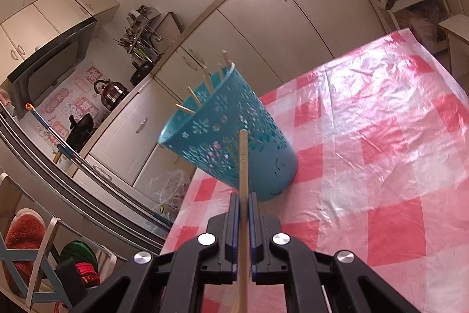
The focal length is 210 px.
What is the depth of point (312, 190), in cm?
23.5
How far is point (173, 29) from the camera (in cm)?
152.2
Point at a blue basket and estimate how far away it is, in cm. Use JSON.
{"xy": [206, 137], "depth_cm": 20.2}
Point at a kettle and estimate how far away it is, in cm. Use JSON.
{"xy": [113, 92], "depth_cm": 134.9}
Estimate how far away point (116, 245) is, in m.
0.524
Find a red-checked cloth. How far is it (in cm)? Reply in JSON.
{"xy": [398, 181], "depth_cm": 15.8}
